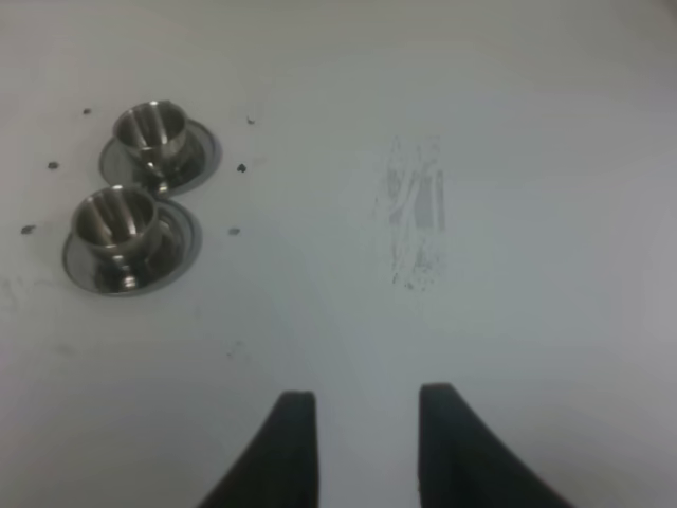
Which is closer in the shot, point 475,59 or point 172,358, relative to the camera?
point 172,358

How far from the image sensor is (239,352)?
41.7 cm

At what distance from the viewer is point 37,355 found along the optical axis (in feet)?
1.388

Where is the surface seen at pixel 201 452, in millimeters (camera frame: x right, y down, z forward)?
(-79, 114, 375)

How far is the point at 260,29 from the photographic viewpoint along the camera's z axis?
2.183 feet

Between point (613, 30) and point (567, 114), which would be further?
point (613, 30)

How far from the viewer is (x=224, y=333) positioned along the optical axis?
428mm

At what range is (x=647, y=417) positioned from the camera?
1.239 feet

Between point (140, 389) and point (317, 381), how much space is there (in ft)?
0.367

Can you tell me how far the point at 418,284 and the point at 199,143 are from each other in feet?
0.752

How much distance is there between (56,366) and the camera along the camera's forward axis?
0.417 meters

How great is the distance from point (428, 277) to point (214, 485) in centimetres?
19.7

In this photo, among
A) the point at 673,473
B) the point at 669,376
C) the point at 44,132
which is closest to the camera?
the point at 673,473

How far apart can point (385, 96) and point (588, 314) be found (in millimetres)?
272

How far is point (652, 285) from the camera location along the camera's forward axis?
0.437 metres

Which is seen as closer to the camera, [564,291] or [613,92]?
[564,291]

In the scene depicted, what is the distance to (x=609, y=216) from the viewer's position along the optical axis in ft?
1.571

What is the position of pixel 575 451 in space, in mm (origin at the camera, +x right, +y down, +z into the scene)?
(136, 110, 366)

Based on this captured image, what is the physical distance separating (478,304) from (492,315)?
1.2 centimetres

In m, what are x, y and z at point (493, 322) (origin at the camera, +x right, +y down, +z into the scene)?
(0.104, 0.042, 0.424)

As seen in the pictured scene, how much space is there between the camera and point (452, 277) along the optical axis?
449 millimetres

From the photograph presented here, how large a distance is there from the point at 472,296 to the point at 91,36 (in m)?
0.490

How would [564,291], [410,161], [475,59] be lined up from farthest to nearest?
[475,59] → [410,161] → [564,291]
